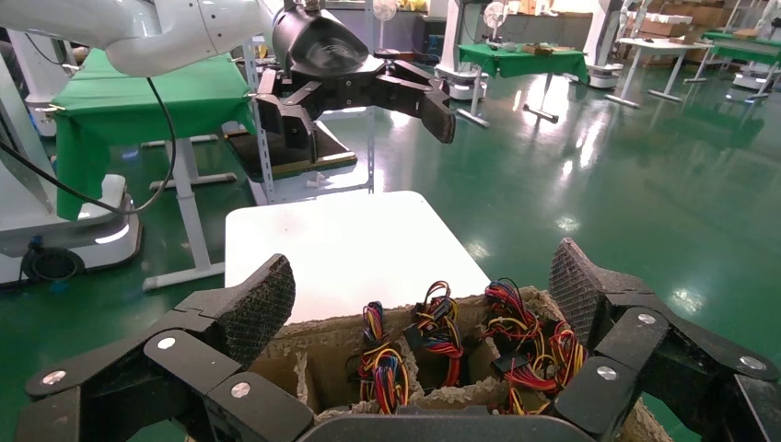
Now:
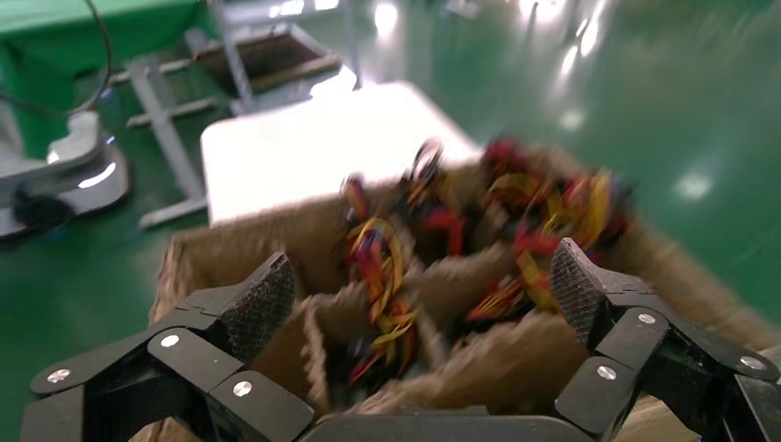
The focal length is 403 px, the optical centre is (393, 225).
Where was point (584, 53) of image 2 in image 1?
[581, 166]
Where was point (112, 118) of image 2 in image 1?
[135, 179]
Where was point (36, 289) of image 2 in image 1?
[24, 341]
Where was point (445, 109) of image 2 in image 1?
[448, 208]
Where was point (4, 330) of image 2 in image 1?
out of view
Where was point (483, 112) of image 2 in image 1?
[483, 215]
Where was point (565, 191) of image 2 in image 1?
[552, 334]
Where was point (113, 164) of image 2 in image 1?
[129, 224]
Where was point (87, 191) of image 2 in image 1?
[97, 248]
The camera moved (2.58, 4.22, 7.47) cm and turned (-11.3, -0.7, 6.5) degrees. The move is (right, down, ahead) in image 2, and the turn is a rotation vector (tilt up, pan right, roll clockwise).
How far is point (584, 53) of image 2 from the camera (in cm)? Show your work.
Match in image 1: (581, 166)
Lens distortion: small
With the camera's turn undone = (581, 166) rotated by (11.3, 0.7, -6.5) degrees = (585, 58)
Disparity in y = 58 - 53 = 5 px, too small to triangulate
Depth ≈ 262.0 cm
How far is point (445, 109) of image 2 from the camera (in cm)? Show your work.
Match in image 1: (448, 208)
Lens distortion: small
With the camera's turn undone = (448, 208) rotated by (11.3, 0.7, -6.5) degrees = (448, 120)
Disparity in y = 120 - 109 = 11 px
Pixels from centre = 120 - 225 = -105 px
Depth = (focal length * move down - pixels from centre * move ahead) / disparity = (403 * 4.22 - (-105) * 7.47) / 11 = (1700.66 - (-784.35)) / 11 = 2485.01 / 11 = 225.9 cm
